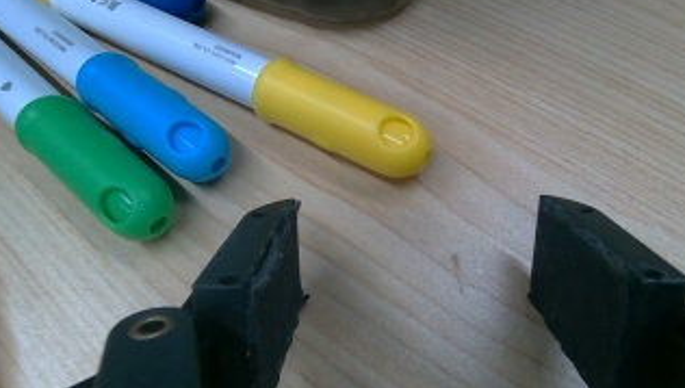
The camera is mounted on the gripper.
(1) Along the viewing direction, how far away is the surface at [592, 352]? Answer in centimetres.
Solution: 7.0 centimetres
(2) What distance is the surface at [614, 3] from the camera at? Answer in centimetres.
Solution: 15.2 centimetres
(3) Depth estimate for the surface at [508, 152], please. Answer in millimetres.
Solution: 125 millimetres
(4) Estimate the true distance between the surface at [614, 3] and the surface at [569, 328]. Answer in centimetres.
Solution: 12.7 centimetres
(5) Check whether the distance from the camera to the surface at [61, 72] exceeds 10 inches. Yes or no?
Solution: no
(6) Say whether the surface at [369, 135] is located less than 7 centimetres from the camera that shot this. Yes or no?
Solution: no
